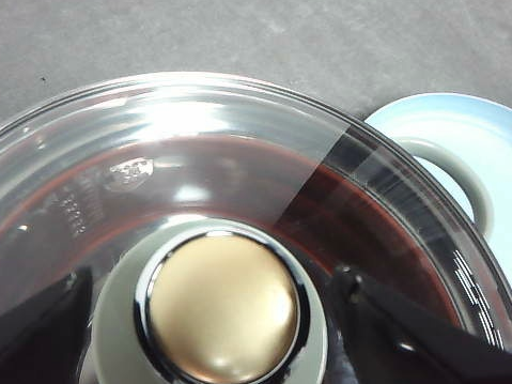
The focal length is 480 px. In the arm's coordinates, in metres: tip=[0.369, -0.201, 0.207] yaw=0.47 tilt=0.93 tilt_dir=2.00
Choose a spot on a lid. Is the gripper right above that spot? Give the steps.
Lid: pixel (125, 159)
Where the gripper would land: (213, 280)
Offset right in the image ~ -0.039 m
Offset up in the image ~ 0.085 m
Image right, in the arm's axes = (cos(yaw), sin(yaw)) = (cos(0.47), sin(0.47)) = (0.892, 0.453)
Image up, in the arm's axes = (-sin(yaw), cos(yaw)) = (-0.453, 0.892)
Move = offset right * image right + offset up * image up = -0.039 * (0.892, 0.453) + 0.085 * (-0.453, 0.892) = (-0.073, 0.058) m
New position = tip + move = (0.369, -0.201) + (-0.073, 0.058) = (0.296, -0.143) m
Length of the move = sqrt((-0.073)**2 + 0.058**2) = 0.093 m
Lined up (within 0.02 m)? 0.093 >= 0.02, so no
